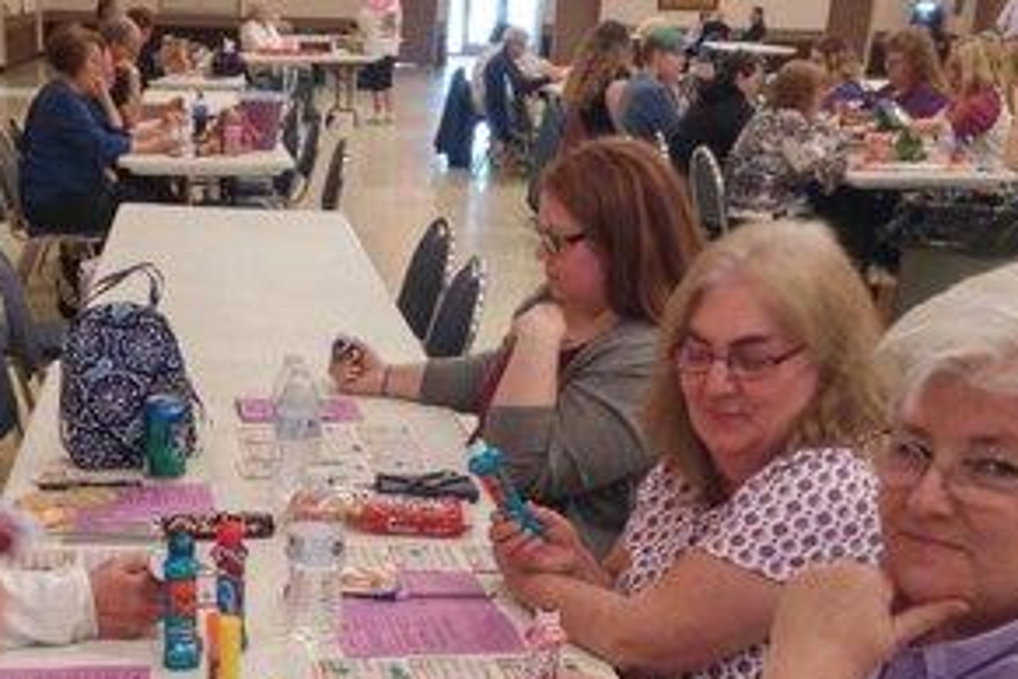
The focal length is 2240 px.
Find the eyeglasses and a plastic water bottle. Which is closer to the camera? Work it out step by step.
Eyeglasses: pixel (963, 470), depth ≈ 152.4 cm
Plastic water bottle: pixel (316, 565), depth ≈ 215.7 cm
Comparison: 152.4 < 215.7
Answer: eyeglasses
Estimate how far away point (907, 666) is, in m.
1.565
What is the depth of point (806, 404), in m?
2.110
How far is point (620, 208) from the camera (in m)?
2.653
